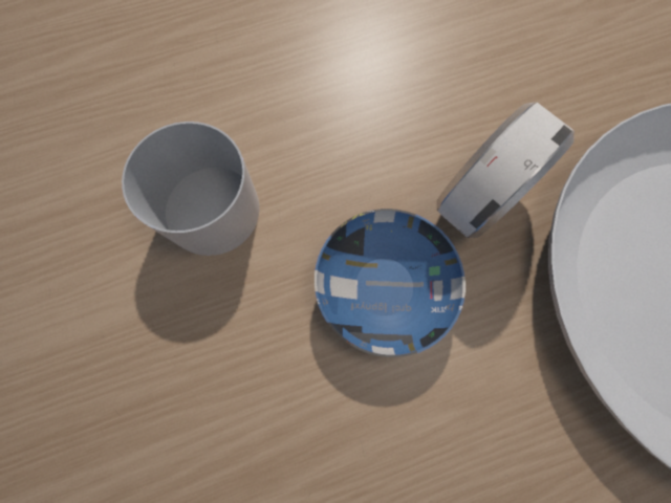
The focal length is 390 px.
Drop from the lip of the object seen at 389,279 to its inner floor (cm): 2.7
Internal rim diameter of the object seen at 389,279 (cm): 9.1
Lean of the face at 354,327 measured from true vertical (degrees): 49
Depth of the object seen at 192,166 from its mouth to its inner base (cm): 5.5
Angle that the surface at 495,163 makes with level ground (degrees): 31
